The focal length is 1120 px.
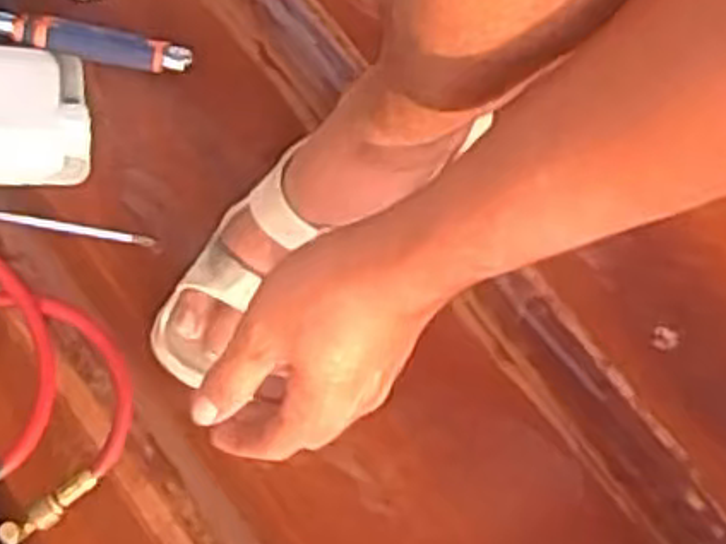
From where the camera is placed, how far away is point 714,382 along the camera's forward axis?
0.764m

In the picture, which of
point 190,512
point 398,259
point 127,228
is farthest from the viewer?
point 127,228

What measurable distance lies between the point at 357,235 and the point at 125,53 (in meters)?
0.376

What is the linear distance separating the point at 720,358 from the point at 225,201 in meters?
0.349

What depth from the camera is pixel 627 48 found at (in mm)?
392

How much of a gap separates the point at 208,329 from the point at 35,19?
10.38 inches

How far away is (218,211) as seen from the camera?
0.785m

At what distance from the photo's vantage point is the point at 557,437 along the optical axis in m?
0.757

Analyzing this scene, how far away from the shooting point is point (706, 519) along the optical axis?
0.716 m

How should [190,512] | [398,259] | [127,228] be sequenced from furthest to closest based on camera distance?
[127,228], [190,512], [398,259]

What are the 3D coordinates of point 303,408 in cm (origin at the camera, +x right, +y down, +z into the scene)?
(-2.8, 6.3, 51.3)

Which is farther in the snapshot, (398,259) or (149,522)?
(149,522)

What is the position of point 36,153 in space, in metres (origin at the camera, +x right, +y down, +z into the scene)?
(-0.225, -0.082, 0.753)

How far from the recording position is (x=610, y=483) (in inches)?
28.57

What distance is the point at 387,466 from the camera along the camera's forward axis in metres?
0.747

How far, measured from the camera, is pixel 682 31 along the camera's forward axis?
37.1 centimetres

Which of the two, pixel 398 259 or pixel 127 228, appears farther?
pixel 127 228

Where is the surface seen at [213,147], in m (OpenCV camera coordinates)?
(-0.108, -0.089, 0.795)

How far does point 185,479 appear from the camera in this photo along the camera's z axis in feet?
2.356

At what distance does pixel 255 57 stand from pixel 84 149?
14.2 cm

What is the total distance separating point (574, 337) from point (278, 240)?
20.6cm

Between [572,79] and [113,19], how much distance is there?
48.9 centimetres
